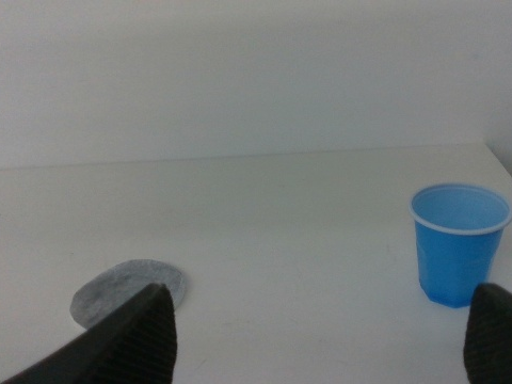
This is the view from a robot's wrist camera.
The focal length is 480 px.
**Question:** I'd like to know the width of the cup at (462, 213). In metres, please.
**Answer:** 0.056 m

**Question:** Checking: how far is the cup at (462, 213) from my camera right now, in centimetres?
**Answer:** 36.7 cm

